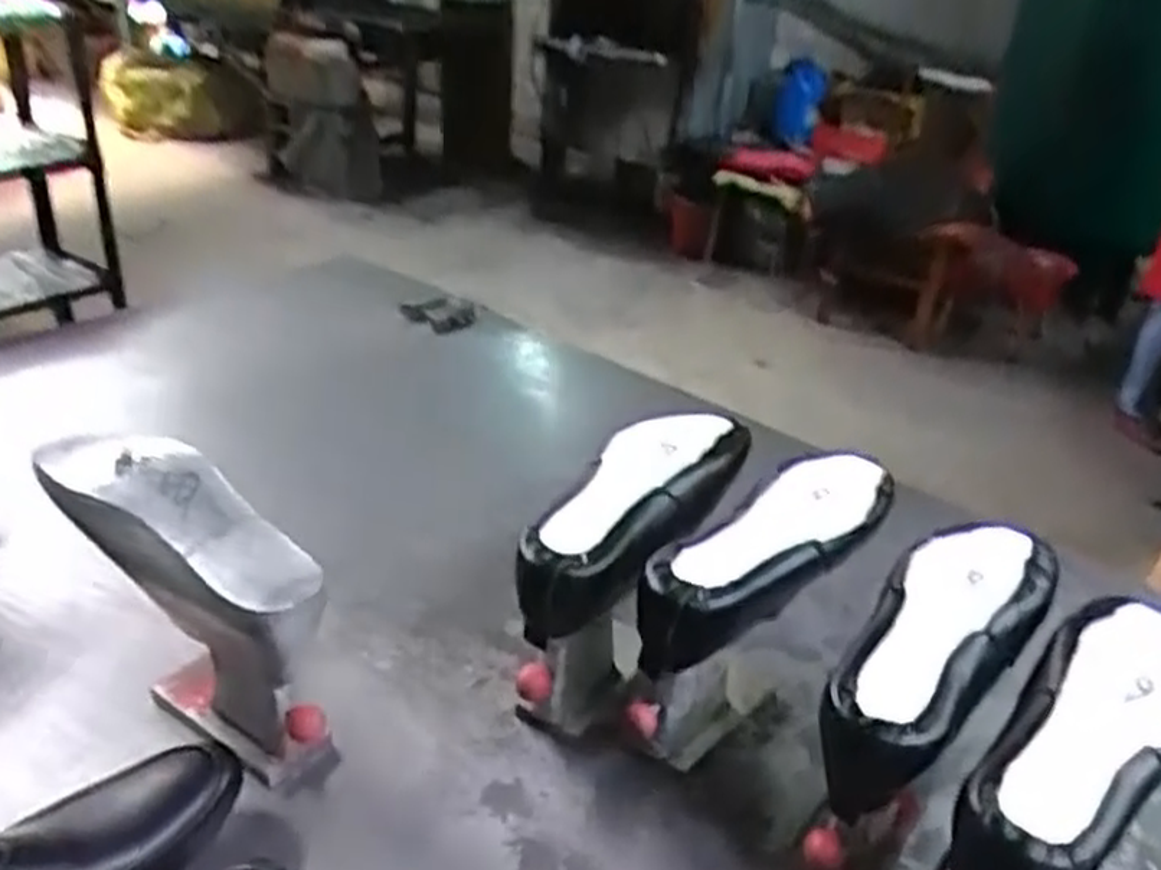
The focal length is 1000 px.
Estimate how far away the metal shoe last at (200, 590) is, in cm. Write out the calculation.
Edge pixels: (114, 433), (297, 780)
True span ≈ 29.1 cm
Apparent span = √((297 − 114)² + (780 − 433)²) = 392 px
Depth = focal length × true span / apparent span = 1000 × 29.1 / 392 = 74.2 cm
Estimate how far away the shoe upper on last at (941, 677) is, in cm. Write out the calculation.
Edge pixels: (1027, 530), (836, 816)
True span ≈ 24.0 cm
Apparent span = √((1027 − 836)² + (816 − 530)²) = 344 px
Depth = focal length × true span / apparent span = 1000 × 24.0 / 344 = 69.8 cm
